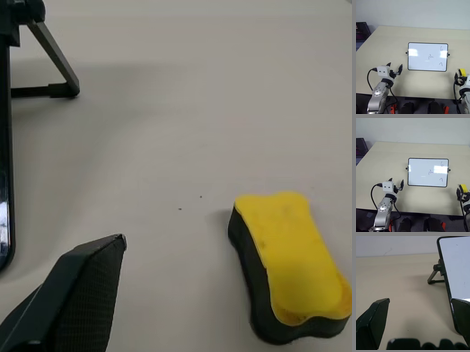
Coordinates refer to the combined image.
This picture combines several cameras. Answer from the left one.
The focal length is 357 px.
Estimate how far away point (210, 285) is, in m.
0.163
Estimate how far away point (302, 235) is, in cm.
15.5
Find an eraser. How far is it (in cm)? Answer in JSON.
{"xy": [293, 261], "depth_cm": 14.5}
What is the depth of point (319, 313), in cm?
12.9
